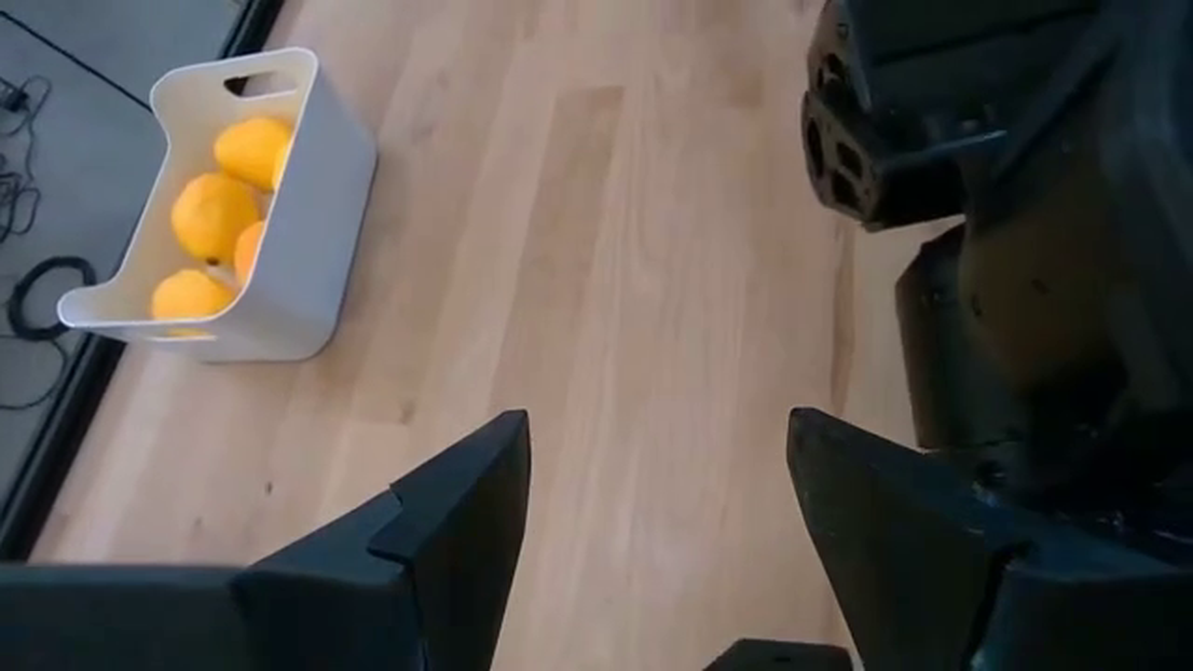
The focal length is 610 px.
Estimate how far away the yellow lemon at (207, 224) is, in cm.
42.6
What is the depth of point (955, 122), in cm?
14.2
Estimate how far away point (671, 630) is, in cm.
28.3
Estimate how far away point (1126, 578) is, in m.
0.044
